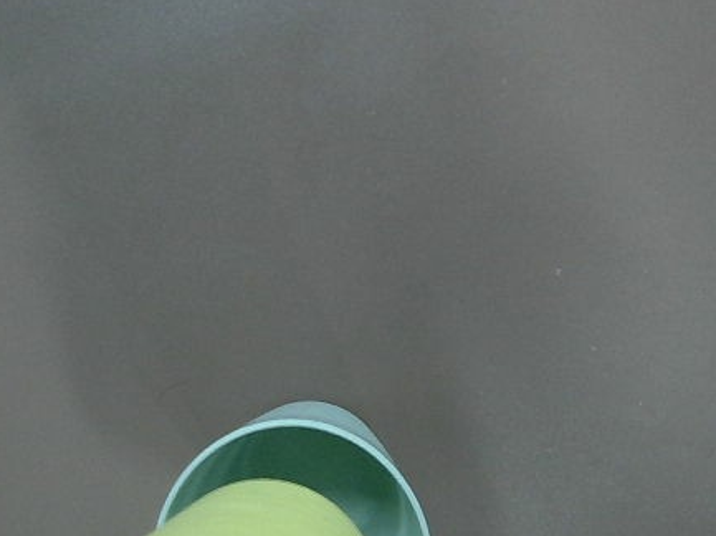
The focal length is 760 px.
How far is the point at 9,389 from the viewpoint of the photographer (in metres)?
0.292

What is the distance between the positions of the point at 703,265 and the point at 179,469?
0.214 meters

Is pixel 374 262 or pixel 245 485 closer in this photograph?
pixel 245 485

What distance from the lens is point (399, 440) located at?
293 millimetres

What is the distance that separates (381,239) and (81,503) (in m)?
0.156

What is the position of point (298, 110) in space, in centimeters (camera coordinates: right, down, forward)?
(-2.3, -6.0, 29.2)

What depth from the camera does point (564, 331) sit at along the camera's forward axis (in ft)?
0.961

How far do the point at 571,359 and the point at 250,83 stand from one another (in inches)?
6.35

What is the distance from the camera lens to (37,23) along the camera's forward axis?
0.290m

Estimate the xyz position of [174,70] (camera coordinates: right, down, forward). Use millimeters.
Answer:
(-70, -76, 291)

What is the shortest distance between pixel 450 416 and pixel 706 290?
10.7 cm

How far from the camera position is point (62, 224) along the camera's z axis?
0.291m

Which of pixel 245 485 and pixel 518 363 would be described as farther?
pixel 518 363

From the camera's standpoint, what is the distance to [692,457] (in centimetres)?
29.4

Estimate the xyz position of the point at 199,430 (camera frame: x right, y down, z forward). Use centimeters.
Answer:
(-6.2, 6.3, 29.3)

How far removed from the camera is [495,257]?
0.960ft

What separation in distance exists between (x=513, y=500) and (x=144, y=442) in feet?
0.473

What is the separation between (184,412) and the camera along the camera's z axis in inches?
11.52

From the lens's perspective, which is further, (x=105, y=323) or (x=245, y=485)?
(x=105, y=323)

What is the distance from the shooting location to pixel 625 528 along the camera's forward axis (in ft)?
0.966
